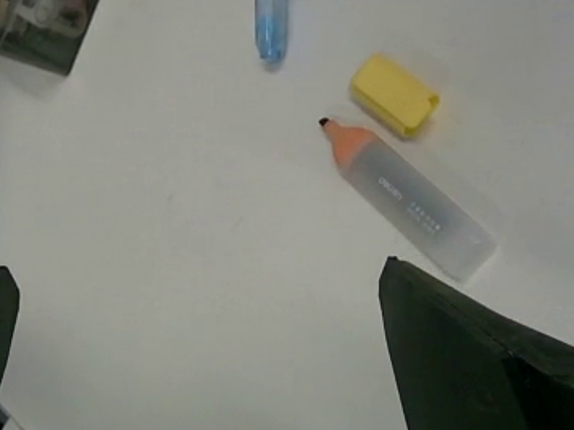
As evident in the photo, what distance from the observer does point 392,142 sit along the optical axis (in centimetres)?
30.8

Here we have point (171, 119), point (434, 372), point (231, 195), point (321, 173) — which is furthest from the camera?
point (171, 119)

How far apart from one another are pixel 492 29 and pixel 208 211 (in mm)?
172

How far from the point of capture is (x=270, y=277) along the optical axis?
335mm

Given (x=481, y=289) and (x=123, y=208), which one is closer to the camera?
(x=481, y=289)

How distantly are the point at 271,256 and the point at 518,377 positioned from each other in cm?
25.3

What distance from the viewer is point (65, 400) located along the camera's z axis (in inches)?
15.89

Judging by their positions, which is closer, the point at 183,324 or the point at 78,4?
the point at 183,324

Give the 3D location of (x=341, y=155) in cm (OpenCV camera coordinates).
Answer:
(2.5, -2.9, 31.1)

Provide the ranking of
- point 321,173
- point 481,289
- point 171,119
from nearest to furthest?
point 481,289
point 321,173
point 171,119

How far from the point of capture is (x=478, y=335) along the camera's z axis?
101 mm

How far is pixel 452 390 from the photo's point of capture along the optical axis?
10.9 cm

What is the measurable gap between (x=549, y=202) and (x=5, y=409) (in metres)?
0.37

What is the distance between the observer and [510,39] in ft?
0.94

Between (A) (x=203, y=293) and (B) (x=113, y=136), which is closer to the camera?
(A) (x=203, y=293)

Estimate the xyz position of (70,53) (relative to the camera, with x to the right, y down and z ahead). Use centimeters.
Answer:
(-15.2, -11.3, 43.0)

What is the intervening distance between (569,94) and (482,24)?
5.0cm

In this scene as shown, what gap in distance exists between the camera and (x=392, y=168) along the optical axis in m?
0.30

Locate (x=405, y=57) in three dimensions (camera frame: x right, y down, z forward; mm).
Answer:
(56, -76, 310)

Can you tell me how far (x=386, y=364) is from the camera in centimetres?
29.9

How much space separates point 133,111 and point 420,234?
0.674 feet

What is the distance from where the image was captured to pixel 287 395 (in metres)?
0.32
